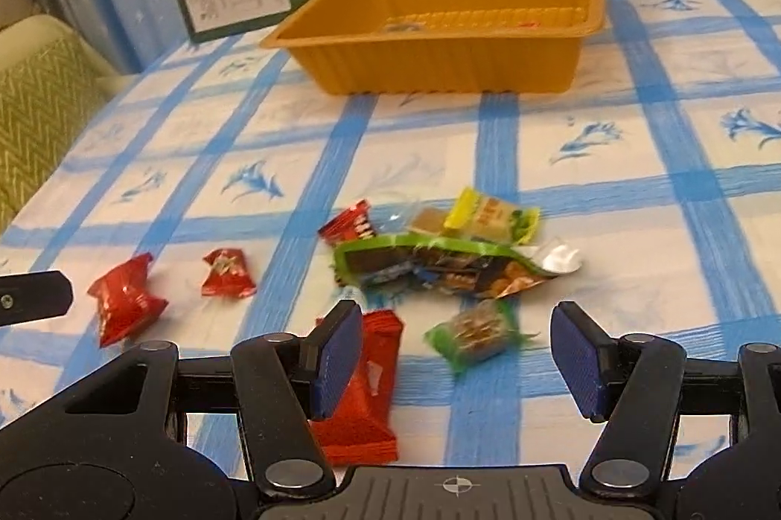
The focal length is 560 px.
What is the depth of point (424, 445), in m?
0.20
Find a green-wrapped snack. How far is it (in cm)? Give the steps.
Position in the image: (476, 332)
Edge pixels: (463, 310), (487, 359)
Size in pixels = √((487 - 463)² + (359 - 310)²) = 55 px
Real size ≈ 2.4 cm
Distance from the camera = focal length · real size / size in pixels = 560 · 2.4 / 55 = 24.4 cm
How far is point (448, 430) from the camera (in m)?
0.21
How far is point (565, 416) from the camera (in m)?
0.20
